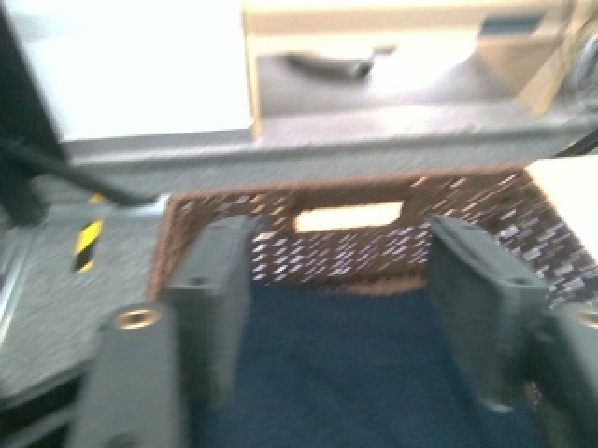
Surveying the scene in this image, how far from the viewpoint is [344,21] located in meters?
1.286

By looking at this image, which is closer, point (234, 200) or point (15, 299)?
point (234, 200)

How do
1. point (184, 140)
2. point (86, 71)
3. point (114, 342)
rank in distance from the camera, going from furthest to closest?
point (184, 140) > point (86, 71) > point (114, 342)

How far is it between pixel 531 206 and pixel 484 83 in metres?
1.817

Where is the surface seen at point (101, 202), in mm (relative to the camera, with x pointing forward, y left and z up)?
(1267, 623, 68)

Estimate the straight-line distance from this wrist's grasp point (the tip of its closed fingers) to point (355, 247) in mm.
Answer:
220

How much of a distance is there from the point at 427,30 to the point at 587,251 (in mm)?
1316

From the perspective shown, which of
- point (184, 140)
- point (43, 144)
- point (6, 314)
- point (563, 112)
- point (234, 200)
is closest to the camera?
point (234, 200)

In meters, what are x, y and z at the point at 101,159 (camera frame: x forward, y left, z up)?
(1.405, 0.692, 0.226)

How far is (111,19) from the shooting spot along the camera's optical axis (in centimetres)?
112.5

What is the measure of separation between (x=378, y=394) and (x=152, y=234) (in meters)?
1.053

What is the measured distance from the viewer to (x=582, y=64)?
6.049 feet

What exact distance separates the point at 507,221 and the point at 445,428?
0.157 metres

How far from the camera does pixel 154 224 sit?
121.5 cm

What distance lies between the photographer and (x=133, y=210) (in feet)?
4.089

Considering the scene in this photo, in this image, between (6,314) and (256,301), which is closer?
(256,301)

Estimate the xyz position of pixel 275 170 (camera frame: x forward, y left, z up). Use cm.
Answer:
(140.8, 8.1, 18.5)

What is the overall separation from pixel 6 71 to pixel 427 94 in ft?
4.979

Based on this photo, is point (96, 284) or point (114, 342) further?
point (96, 284)

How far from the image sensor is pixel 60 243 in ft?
3.767

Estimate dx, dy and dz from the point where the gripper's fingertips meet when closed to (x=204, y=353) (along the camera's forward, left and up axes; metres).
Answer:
(-0.042, 0.026, -0.016)

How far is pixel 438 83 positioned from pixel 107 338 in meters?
2.009

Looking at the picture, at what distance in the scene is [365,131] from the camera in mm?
1574

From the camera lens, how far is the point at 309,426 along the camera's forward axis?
9.21 inches

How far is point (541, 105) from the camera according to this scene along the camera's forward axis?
1.651 metres

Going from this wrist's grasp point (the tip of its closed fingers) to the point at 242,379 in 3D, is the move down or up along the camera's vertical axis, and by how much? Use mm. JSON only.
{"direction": "down", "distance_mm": 89}

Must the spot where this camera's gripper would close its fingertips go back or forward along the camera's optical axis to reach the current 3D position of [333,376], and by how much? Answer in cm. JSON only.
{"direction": "forward", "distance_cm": 14.9}
